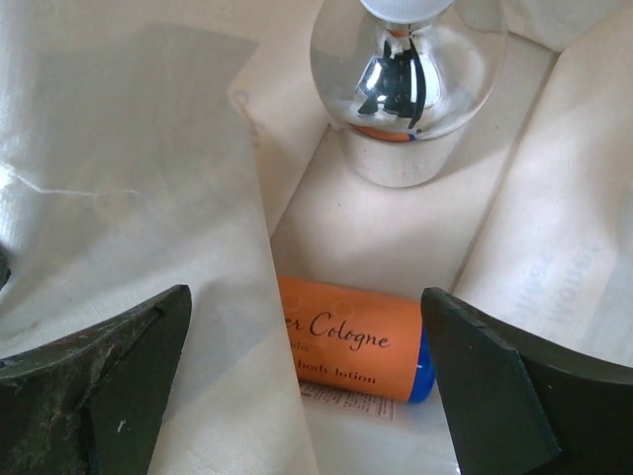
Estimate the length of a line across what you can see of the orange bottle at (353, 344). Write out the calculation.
True size ≈ 5.1 cm
Opposite edges: (346, 389), (363, 291)
Apparent size = √((363 - 346)² + (389 - 291)²) = 99 px
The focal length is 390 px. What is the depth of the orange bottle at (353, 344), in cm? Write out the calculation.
Distance = focal length · true size / apparent size = 390 · 5.1 / 99 = 20.1 cm
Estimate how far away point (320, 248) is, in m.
0.261
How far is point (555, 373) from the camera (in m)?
0.072
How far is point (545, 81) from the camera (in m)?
0.238
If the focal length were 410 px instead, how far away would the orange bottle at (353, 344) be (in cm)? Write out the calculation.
Distance = focal length · true size / apparent size = 410 · 5.1 / 99 = 21.1 cm
